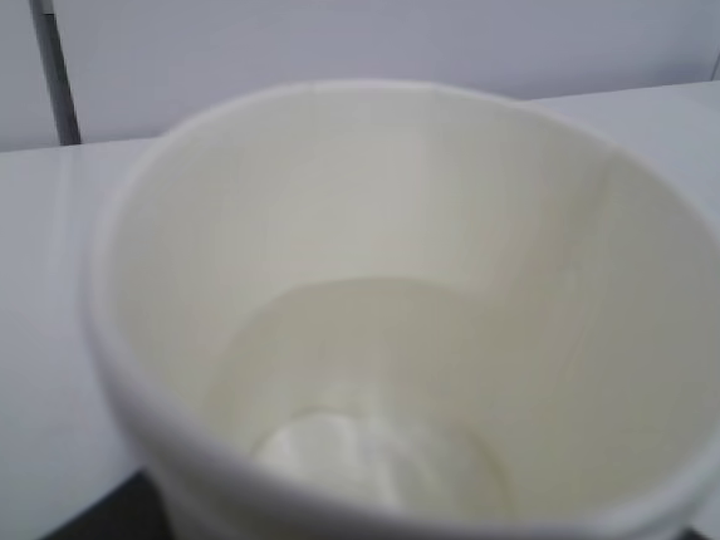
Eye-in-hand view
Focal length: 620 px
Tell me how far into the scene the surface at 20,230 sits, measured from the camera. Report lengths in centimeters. About 21.0 centimeters.
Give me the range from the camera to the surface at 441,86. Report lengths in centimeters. About 33.4 centimeters.
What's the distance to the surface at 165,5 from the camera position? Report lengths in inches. About 10.1 inches.
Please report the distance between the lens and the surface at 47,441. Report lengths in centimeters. About 14.0 centimeters.
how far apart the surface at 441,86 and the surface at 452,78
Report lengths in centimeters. About 0.7 centimeters.
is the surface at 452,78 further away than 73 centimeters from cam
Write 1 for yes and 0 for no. 0
